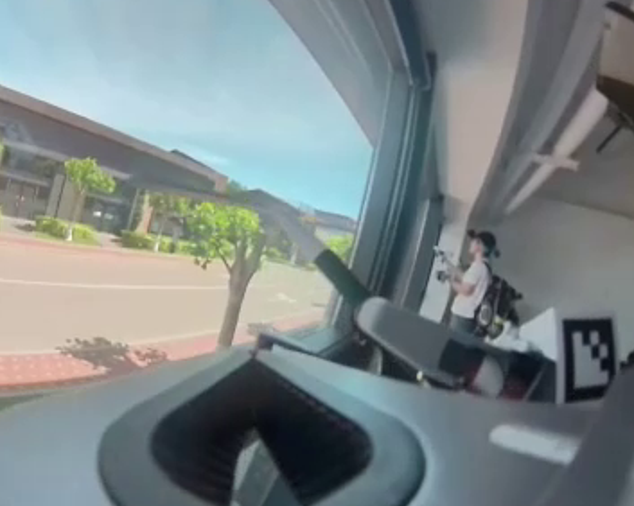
Seen from the camera, which is farther off, the spot at 442,343 or the spot at 399,131? -> The spot at 399,131.
Seen from the camera, which is farther off, the spot at 422,427 or the spot at 325,379? -> The spot at 325,379.
Seen from the camera, which is farther off, the spot at 417,104 or the spot at 218,388? -> The spot at 417,104.
For this image, is the spot at 108,429 less than 0.8 inches away from the camera? -> No.
I'd like to know the distance between the spot at 442,343 and the spot at 218,388. (in inches) Roughly is fine. Don't use digits. -> Six inches.
How far off is the spot at 108,429 from the spot at 422,427 (inches)? Roughly is fine. Don't use digits. -> Three inches.
